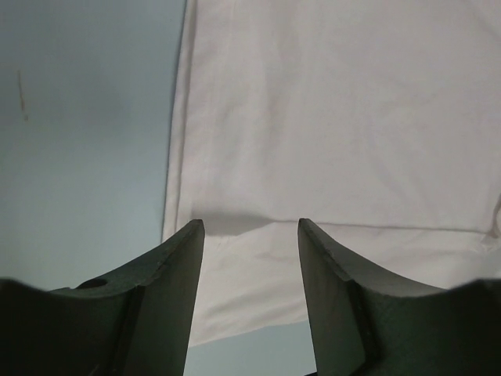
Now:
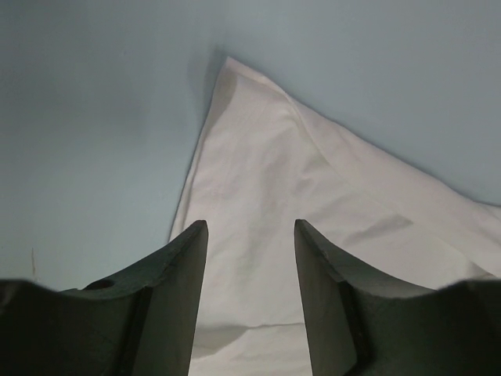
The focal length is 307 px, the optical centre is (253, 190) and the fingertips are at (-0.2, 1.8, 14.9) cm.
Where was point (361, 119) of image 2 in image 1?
out of view
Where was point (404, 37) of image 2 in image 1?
out of view
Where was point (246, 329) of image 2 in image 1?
[270, 221]
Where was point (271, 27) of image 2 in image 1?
out of view
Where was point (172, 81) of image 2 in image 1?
out of view
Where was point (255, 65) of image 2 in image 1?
out of view
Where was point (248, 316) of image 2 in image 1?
[272, 204]
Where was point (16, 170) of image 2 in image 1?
out of view
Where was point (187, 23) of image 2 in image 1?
out of view
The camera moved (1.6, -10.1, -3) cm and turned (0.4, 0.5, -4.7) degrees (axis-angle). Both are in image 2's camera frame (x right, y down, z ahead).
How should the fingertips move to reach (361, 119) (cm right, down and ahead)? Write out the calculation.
Same point in image 1: out of view, so can't triangulate
Estimated depth: about 23.3 cm
Right of the camera = (x - centre x) * depth / focal length = (361 - 253) * 23.3 / 307 = 8.2 cm
Down from the camera = (y - centre y) * depth / focal length = (119 - 190) * 23.3 / 307 = -5.4 cm
Offset = (right, down, depth) - fingertips = (8.2, -5.4, 23.3) - (-0.2, 1.8, 14.9) = (8.4, -7.2, 8.4) cm
Between the fingers? no
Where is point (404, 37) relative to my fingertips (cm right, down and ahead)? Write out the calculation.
Same point in image 1: out of view, so can't triangulate
Estimated depth: about 21.7 cm
Right of the camera: about 10.8 cm
Down from the camera: about -11.0 cm
Offset = (right, down, depth) - fingertips = (10.8, -11.0, 21.7) - (-0.2, 1.8, 14.9) = (11.0, -12.8, 6.8) cm
Between the fingers? no
